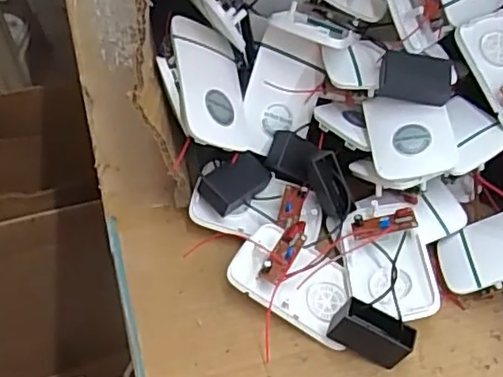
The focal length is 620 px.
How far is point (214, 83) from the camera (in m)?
0.427
